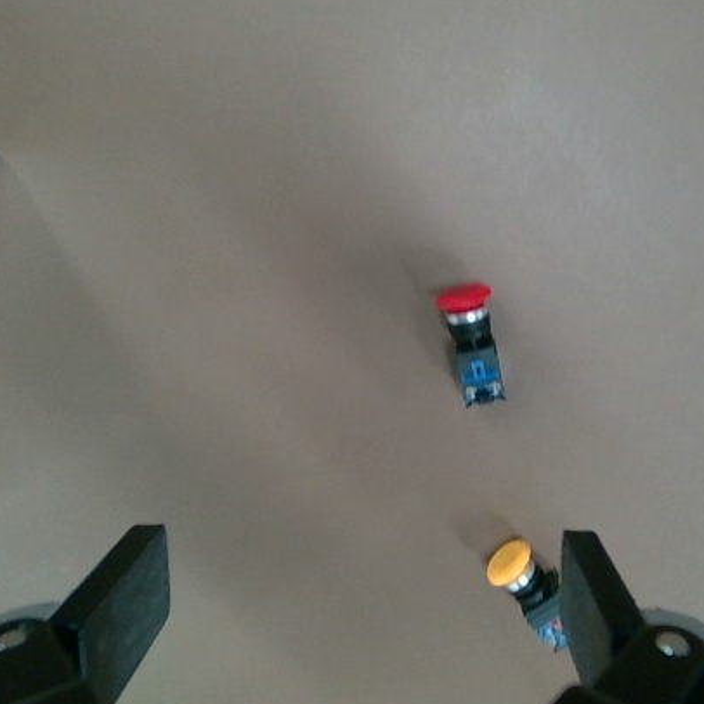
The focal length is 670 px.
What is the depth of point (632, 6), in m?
0.434
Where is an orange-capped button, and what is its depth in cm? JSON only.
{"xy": [510, 566], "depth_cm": 49.3}
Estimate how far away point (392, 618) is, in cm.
53.6
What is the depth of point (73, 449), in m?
0.528
